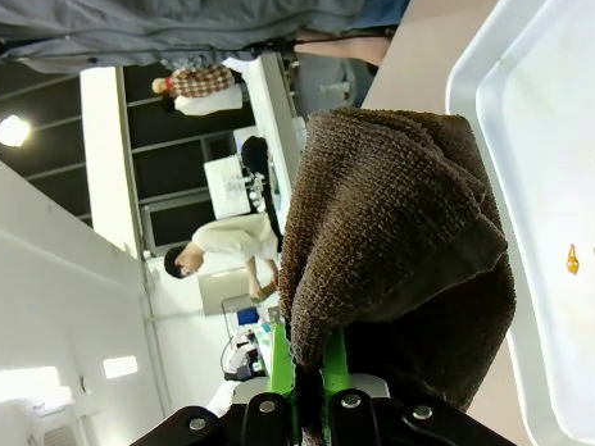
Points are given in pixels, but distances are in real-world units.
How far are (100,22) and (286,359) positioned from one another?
1.783 ft

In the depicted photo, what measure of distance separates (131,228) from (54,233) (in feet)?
6.206

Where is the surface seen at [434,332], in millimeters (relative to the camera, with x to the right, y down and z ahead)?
(45, 36, 147)

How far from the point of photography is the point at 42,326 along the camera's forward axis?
2.905 m

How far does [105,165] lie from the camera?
5.422 meters

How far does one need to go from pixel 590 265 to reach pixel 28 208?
3531 mm

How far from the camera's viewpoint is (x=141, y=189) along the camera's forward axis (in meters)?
5.654

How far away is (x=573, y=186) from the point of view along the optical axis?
0.301m

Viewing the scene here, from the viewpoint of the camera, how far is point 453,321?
5.85 inches

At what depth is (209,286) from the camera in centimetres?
570.4

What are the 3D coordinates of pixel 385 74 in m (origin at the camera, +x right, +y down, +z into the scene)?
(0.123, -0.206, 0.625)

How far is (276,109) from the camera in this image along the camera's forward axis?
6.479ft

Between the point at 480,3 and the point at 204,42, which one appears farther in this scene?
the point at 204,42

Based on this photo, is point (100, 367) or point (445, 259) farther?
point (100, 367)

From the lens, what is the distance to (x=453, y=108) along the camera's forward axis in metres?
0.413

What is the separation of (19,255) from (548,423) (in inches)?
126.87

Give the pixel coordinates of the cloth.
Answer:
(394, 267)

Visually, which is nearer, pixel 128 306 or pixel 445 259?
pixel 445 259
